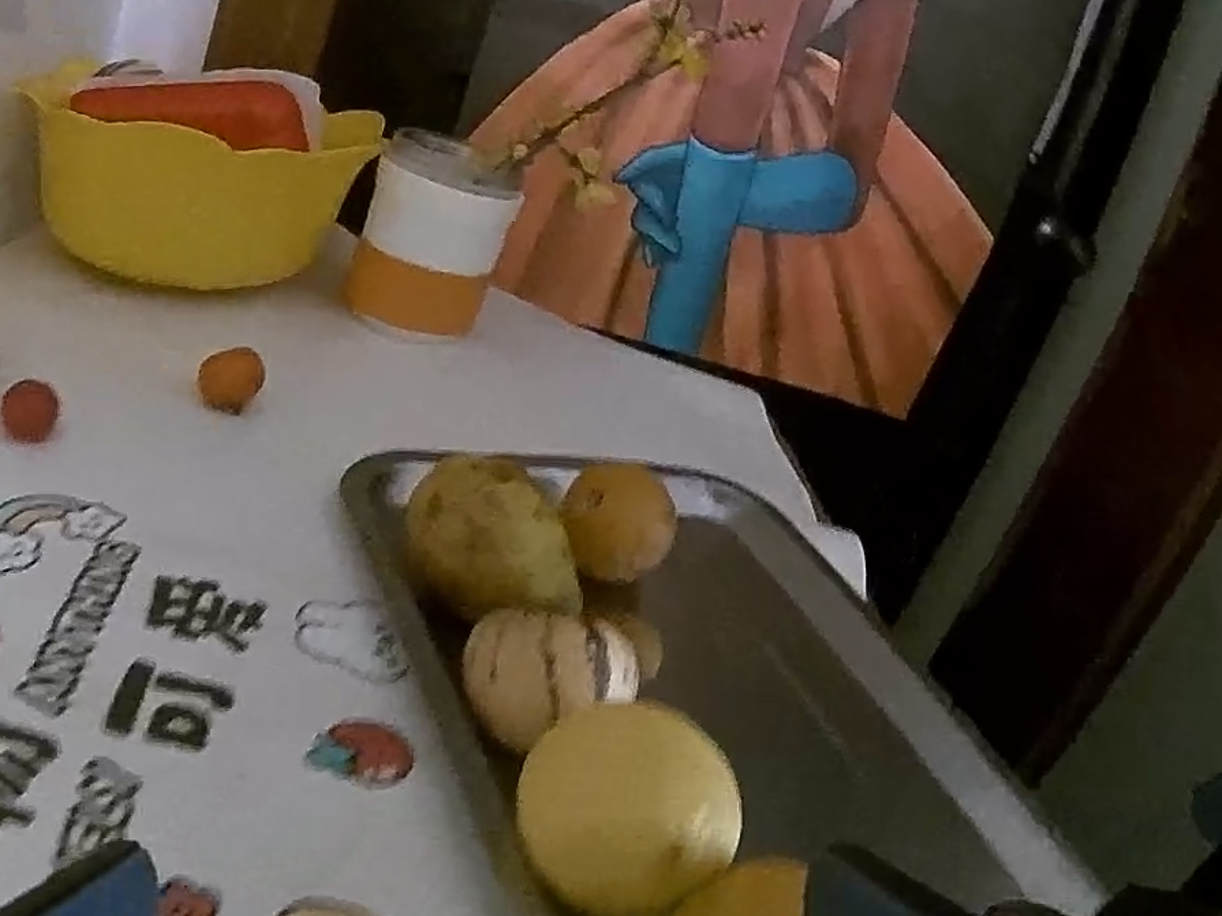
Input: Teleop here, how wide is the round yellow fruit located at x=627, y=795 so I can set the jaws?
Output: Close to 5.4 cm.
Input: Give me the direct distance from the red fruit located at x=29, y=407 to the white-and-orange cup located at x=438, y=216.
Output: Looks like 25.5 cm.
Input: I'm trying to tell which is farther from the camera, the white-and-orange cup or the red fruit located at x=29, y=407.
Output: The white-and-orange cup, by depth.
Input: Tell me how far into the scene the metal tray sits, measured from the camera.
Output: Somewhere near 34.7 cm.
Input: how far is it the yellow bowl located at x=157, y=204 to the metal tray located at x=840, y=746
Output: I get 39.4 cm.
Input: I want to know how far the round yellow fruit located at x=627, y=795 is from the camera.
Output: It's 23.3 cm away.
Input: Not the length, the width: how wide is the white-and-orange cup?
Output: Just about 7.5 cm.
